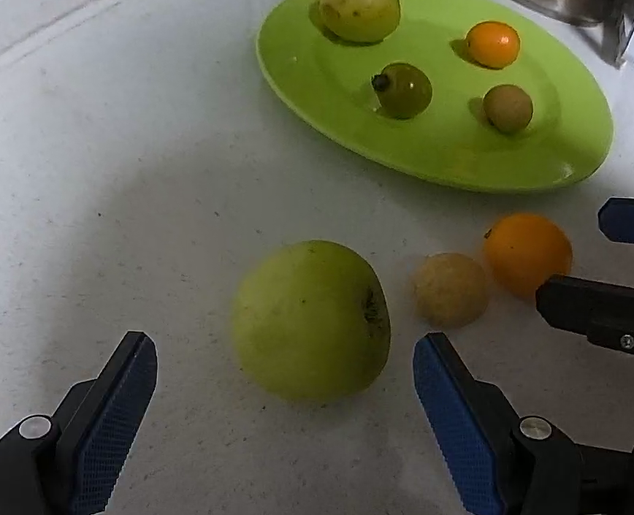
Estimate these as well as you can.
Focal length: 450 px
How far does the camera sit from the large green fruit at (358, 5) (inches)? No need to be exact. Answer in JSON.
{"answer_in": 9}
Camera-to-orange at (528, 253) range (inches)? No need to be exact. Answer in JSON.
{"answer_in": 6}
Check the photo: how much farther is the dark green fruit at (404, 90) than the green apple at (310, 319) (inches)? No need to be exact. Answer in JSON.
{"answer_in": 4}
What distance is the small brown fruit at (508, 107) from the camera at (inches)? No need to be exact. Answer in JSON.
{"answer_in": 8}
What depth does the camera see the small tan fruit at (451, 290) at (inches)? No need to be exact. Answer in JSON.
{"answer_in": 6}
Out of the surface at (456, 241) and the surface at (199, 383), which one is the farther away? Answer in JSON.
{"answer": "surface at (456, 241)"}
